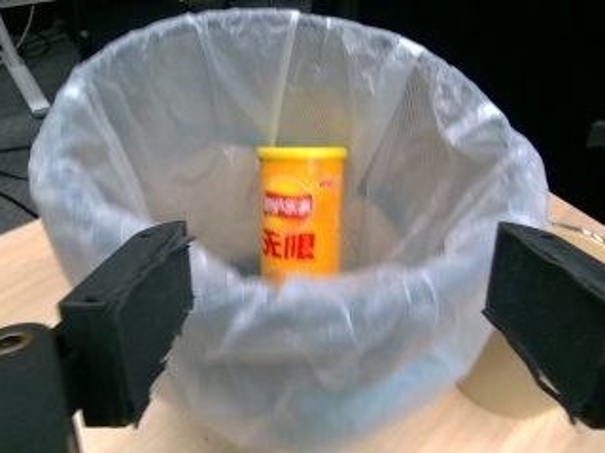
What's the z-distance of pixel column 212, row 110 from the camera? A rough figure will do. 30 centimeters
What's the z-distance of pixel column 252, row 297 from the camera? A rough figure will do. 14 centimeters
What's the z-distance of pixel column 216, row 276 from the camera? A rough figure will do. 14 centimeters
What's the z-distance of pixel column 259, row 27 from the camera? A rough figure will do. 28 centimeters
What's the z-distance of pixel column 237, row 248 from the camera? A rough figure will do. 38 centimeters
